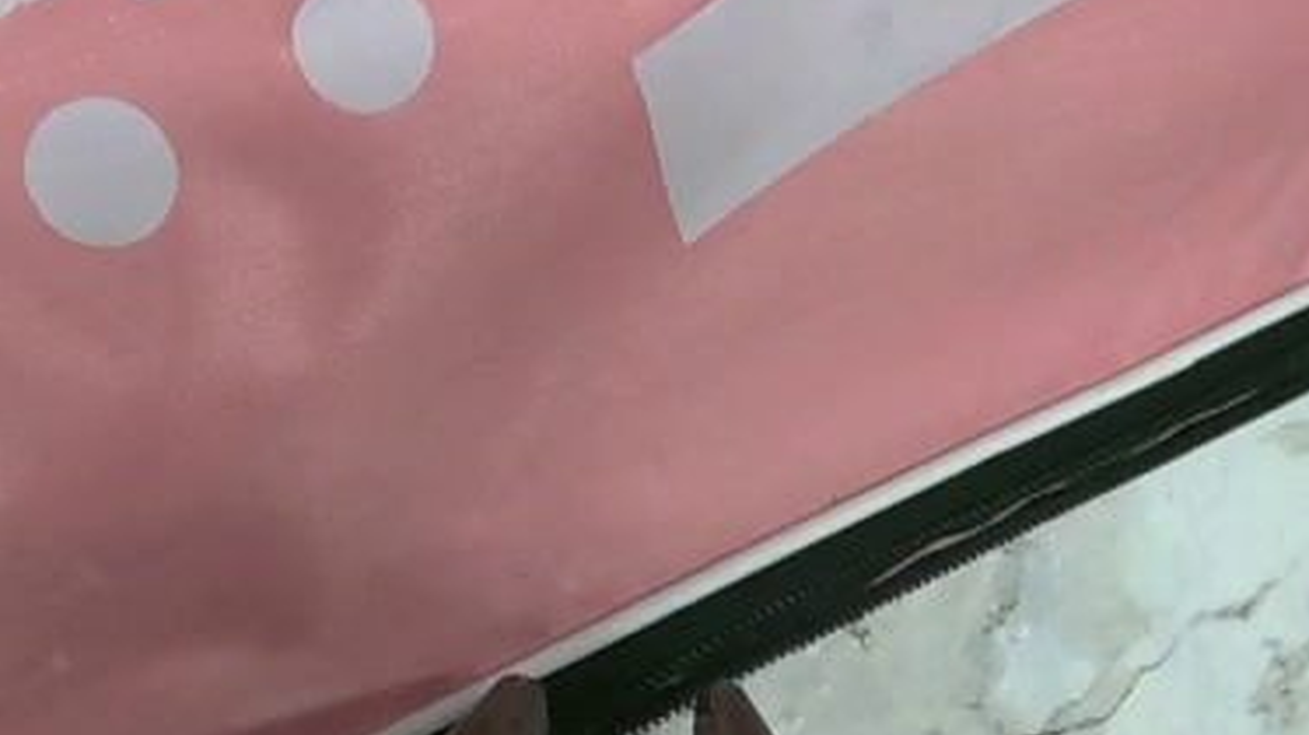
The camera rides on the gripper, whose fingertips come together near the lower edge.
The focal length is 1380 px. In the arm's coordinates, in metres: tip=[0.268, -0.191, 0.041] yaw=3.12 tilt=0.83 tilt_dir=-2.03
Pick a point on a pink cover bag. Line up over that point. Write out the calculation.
Pink cover bag: at (253, 208)
Where the gripper would land: (558, 671)
Error right in the image ~ -0.037 m
Error up in the image ~ 0.052 m
Image right, in the arm's axes = (cos(yaw), sin(yaw)) = (cos(3.12), sin(3.12)) = (-1.000, 0.022)
Image up, in the arm's axes = (-sin(yaw), cos(yaw)) = (-0.022, -1.000)
Move = error right * image right + error up * image up = -0.037 * (-1.000, 0.022) + 0.052 * (-0.022, -1.000) = (0.036, -0.053) m
New position = tip + move = (0.268, -0.191) + (0.036, -0.053) = (0.304, -0.244) m
Distance to move = sqrt(0.036**2 + (-0.053)**2) = 0.064 m
Lined up before moving (within 0.02 m)? 0.064 >= 0.02, so no
